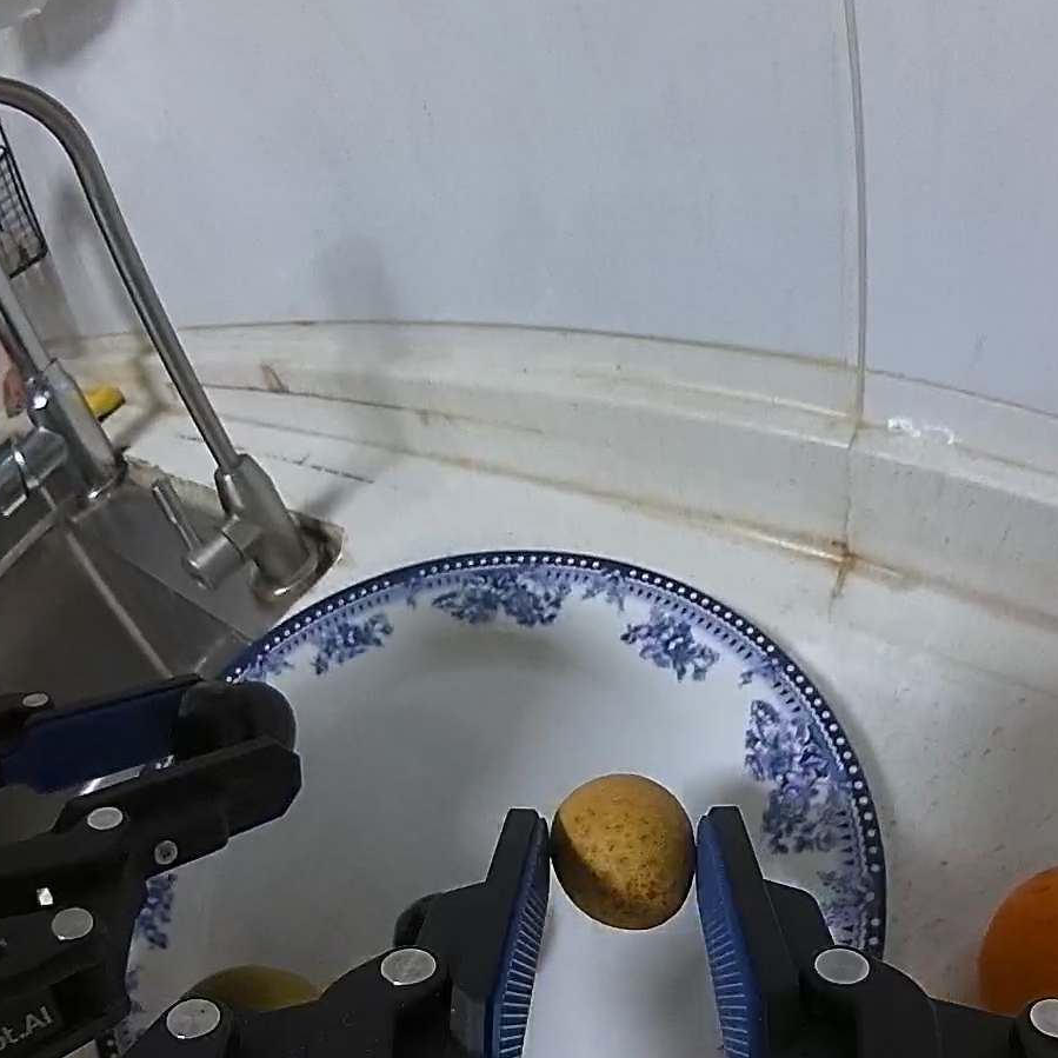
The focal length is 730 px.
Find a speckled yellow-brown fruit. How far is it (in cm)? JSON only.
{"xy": [623, 866], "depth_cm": 11.1}
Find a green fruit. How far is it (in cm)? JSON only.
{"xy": [252, 990], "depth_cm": 11.7}
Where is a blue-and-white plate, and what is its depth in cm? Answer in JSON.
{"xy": [799, 754], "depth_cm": 16.9}
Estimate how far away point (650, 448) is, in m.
0.24
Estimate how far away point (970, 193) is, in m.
0.14
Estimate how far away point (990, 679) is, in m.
0.19
